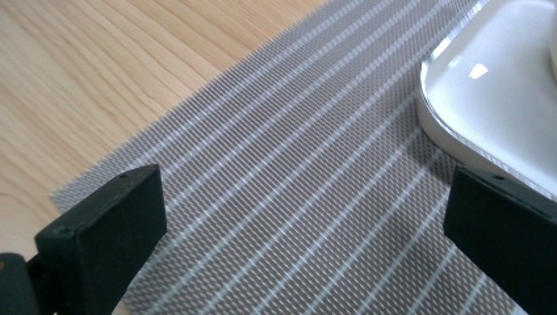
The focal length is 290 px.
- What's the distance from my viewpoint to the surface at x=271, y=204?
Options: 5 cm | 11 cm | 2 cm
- 11 cm
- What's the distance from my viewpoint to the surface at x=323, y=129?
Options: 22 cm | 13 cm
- 13 cm
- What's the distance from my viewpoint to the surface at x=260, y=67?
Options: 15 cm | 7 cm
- 15 cm
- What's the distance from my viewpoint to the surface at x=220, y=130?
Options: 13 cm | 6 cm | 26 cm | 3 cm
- 13 cm
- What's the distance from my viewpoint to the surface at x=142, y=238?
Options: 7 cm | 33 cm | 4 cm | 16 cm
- 7 cm
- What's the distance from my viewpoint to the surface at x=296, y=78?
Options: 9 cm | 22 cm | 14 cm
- 14 cm
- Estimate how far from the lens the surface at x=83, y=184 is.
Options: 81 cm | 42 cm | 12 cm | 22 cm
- 12 cm
